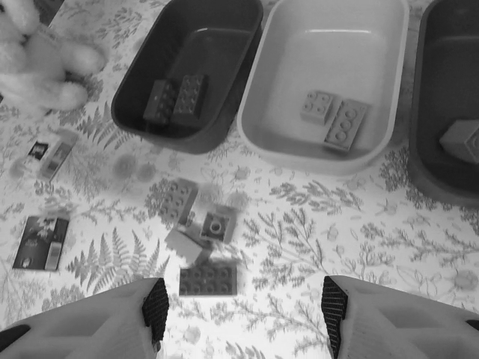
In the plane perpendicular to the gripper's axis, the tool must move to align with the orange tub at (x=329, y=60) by 123 millimeters right and 51 millimeters up.
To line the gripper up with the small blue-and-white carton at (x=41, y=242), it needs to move 272 millimeters left.
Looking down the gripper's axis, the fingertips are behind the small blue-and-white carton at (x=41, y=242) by 253 millimeters.
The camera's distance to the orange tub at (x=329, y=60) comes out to 401 millimeters.
